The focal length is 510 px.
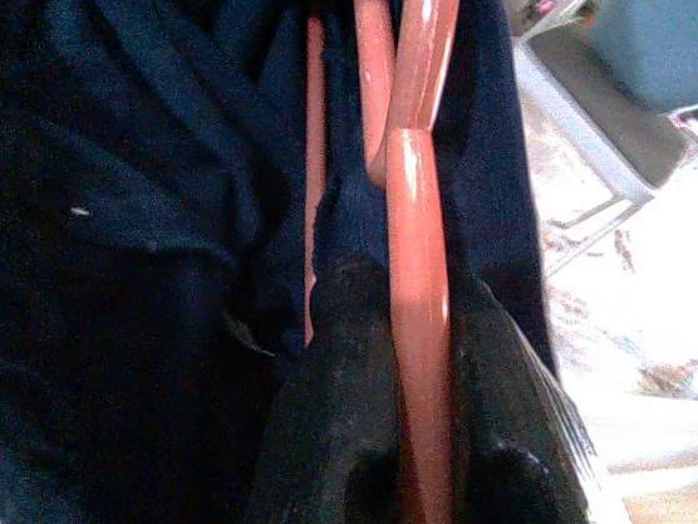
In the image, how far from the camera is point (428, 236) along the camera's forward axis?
7.5 centimetres

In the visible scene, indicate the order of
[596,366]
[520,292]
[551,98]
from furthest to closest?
1. [596,366]
2. [551,98]
3. [520,292]

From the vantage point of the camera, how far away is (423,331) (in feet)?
0.229

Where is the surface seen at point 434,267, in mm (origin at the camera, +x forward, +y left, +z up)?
(74, -12, -1)

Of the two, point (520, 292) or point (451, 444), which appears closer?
point (451, 444)

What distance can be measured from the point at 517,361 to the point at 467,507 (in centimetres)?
1.9

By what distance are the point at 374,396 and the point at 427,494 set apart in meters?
0.016

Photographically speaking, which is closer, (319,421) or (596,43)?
(319,421)

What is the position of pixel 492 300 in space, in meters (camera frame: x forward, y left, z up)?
(0.076, -0.022, -0.006)

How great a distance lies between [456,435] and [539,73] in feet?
3.040

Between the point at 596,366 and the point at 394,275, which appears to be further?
the point at 596,366

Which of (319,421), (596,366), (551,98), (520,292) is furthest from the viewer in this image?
(596,366)

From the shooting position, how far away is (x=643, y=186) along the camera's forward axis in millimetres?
855

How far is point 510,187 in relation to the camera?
10.1cm

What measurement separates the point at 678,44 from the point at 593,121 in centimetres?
22.7

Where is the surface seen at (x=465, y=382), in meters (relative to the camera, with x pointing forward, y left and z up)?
(0.064, -0.015, -0.015)

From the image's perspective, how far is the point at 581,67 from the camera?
91.5 cm

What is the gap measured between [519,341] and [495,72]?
5.8cm

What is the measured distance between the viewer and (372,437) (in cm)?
5.7

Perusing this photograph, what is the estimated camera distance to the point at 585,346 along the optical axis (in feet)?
3.595

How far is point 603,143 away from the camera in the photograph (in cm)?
85.8

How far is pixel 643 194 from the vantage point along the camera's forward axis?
0.860 m

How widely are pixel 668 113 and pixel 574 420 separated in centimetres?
108.4
